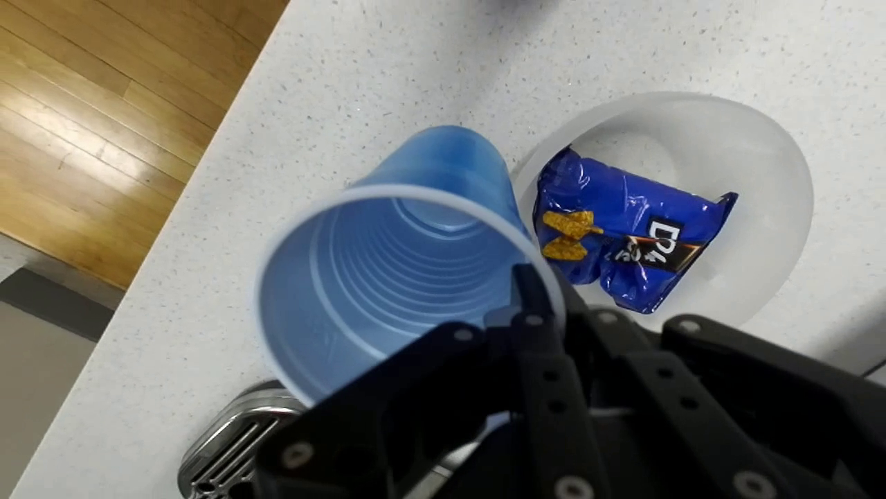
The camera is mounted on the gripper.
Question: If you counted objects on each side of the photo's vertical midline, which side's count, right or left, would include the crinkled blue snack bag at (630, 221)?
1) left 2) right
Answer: 2

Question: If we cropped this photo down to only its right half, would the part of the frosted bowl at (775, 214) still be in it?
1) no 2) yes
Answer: 2

